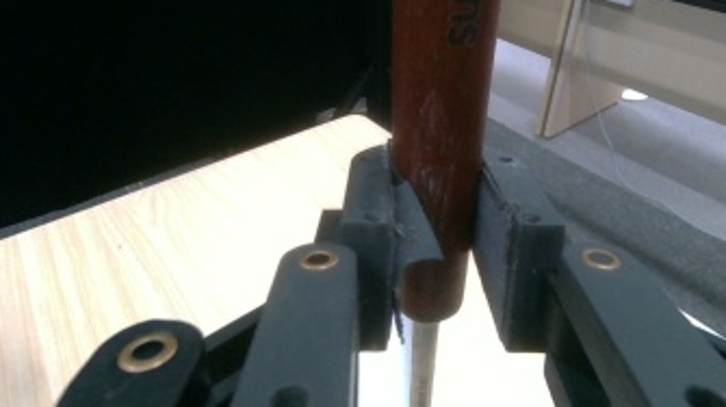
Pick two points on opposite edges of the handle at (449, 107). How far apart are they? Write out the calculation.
Real size: about 1.7 cm
Endpoints: (393, 107), (486, 107)
Size in the image = 486 - 393 = 93 px
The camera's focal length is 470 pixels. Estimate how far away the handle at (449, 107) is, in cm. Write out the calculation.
Distance = focal length * real size / size in the image = 470 * 1.7 / 93 = 8.6 cm
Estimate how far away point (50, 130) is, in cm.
82.3
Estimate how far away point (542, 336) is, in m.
0.078
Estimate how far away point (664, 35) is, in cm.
141.0
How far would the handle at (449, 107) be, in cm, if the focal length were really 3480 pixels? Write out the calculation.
Distance = focal length * real size / size in the image = 3480 * 1.7 / 93 = 63.6 cm
